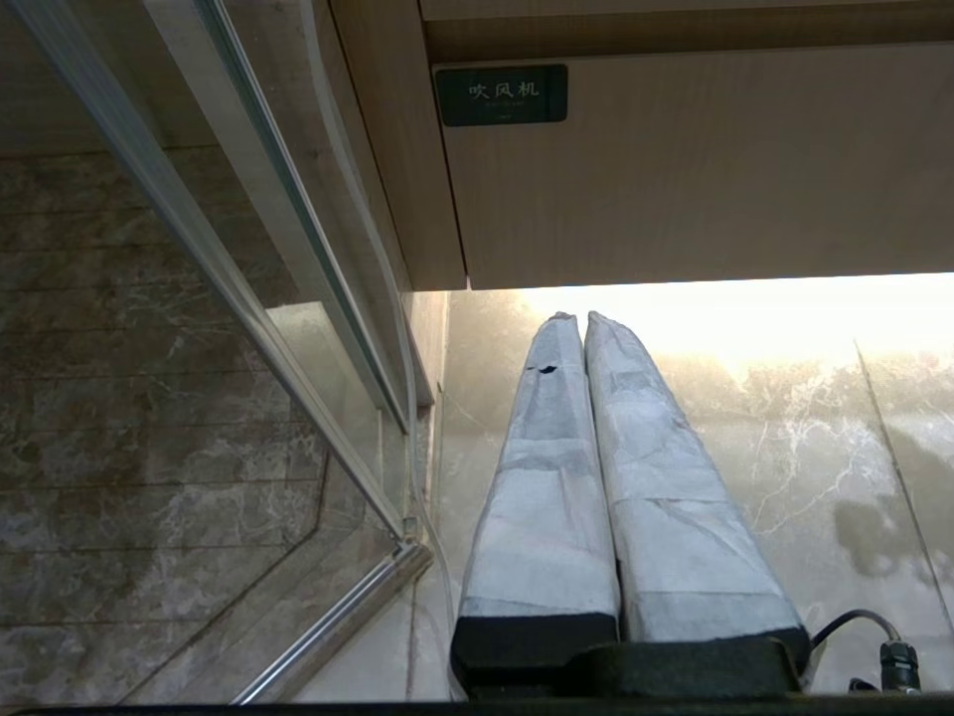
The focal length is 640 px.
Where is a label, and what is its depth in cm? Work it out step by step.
Pixel: (490, 95)
Edge pixels: (437, 98), (567, 92)
Span in the image = sqrt((567 - 437)**2 + (98 - 92)**2) = 130 px
Actual span ~ 9.3 cm
Distance = focal length * actual span / span in the image = 640 * 9.3 / 130 = 45.8 cm
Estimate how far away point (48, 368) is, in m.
0.770
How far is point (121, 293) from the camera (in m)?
0.825
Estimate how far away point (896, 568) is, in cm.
63.7
